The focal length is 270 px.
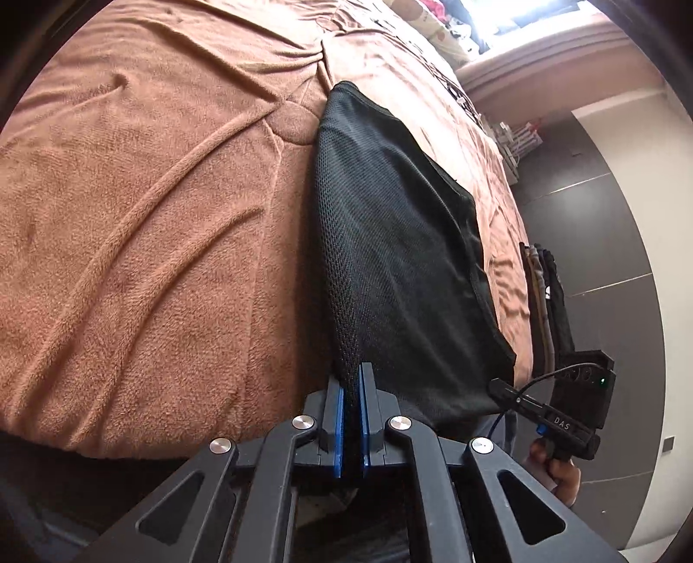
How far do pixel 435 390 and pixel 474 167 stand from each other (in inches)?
19.94

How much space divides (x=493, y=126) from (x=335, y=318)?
1.736 meters

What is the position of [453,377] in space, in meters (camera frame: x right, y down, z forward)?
(0.085, 0.063, 0.195)

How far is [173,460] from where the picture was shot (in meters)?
0.078

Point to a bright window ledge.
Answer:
(540,51)

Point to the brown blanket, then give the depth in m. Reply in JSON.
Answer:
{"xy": [152, 238], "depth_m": 0.093}

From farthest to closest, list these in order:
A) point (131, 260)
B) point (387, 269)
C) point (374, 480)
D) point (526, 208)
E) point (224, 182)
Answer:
point (526, 208) > point (387, 269) > point (224, 182) > point (131, 260) > point (374, 480)

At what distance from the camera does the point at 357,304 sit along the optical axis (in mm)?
147

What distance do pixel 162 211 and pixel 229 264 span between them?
0.146 feet

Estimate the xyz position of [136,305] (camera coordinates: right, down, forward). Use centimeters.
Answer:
(-8.4, 0.2, 8.1)

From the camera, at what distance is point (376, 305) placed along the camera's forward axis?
0.518 ft

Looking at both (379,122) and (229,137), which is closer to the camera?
(229,137)

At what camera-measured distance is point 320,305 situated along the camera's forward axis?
0.488ft

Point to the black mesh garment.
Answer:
(388, 260)

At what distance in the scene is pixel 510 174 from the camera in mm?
1302

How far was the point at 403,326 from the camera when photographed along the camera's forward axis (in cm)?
17.1

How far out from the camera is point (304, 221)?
15.8 cm

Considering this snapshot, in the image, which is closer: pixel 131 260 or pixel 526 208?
pixel 131 260

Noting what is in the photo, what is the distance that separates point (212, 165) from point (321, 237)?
0.077m

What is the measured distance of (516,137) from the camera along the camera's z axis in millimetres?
1209
